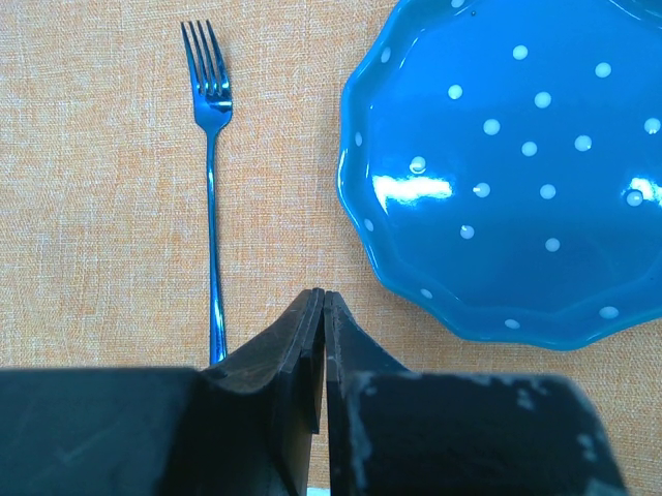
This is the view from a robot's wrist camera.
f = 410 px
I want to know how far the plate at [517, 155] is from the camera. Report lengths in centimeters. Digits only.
21.0

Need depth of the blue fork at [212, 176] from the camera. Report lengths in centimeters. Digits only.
24.0

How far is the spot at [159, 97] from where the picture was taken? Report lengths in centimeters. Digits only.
24.4

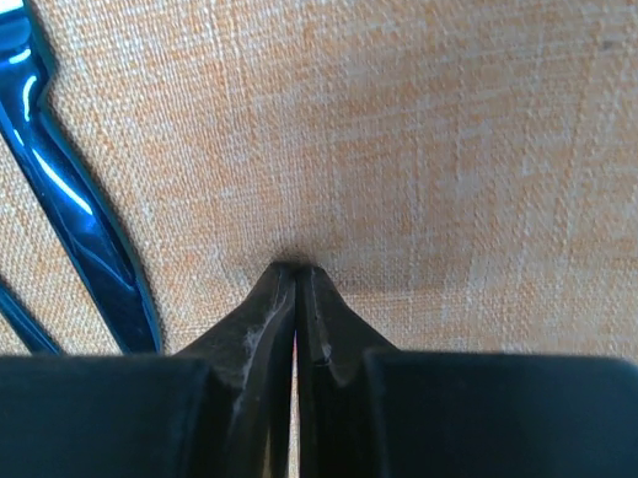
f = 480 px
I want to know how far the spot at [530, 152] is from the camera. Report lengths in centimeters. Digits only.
13.3

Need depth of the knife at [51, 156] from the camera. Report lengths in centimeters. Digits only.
12.0

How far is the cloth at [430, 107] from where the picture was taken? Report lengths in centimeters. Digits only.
12.5

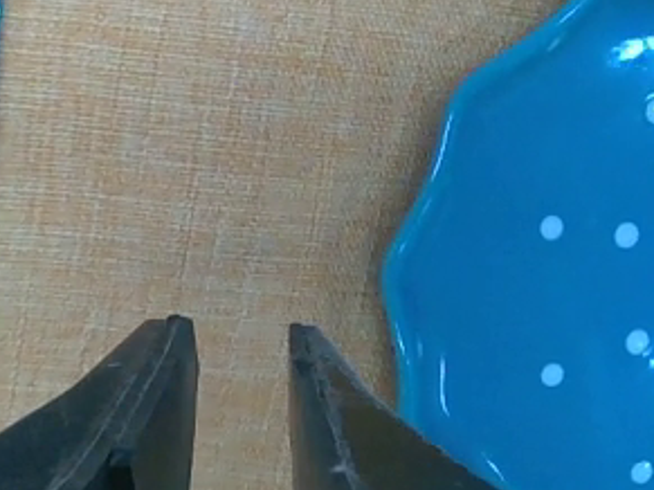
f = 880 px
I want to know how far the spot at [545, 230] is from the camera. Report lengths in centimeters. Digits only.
25.8

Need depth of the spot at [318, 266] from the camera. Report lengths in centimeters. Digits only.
25.0

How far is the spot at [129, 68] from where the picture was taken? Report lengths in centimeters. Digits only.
23.1

